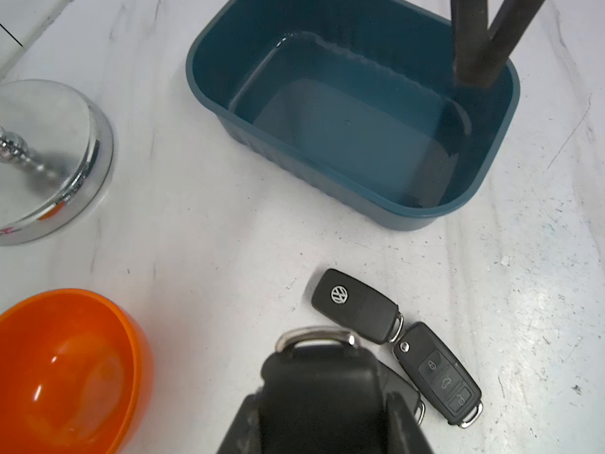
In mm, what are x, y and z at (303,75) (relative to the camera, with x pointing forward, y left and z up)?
(324, -3, 140)

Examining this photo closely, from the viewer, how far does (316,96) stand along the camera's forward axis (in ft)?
1.036

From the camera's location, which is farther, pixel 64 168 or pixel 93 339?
pixel 64 168

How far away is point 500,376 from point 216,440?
20.6 centimetres

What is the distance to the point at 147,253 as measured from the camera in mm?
279

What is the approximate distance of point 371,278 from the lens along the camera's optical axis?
10.33 inches

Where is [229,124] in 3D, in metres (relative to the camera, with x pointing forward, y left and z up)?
(0.254, 0.054, 0.073)

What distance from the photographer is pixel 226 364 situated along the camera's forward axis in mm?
250

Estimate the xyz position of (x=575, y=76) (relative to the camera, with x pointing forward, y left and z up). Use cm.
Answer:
(31.2, -27.2, 14.0)

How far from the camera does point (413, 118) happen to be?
30.3 centimetres

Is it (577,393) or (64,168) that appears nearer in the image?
(577,393)

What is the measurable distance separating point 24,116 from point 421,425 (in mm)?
399

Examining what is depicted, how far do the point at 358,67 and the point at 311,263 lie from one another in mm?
191

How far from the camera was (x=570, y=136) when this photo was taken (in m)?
0.292

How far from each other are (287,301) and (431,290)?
0.114 m

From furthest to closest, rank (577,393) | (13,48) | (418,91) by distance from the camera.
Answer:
1. (13,48)
2. (418,91)
3. (577,393)

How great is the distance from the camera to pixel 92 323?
240 millimetres

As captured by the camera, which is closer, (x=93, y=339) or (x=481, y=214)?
(x=93, y=339)

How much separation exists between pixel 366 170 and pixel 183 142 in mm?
168

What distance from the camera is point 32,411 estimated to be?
22.6 cm

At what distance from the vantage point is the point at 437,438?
0.744ft

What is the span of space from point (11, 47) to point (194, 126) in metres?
0.223

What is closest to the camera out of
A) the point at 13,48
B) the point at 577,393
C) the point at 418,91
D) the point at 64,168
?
the point at 577,393
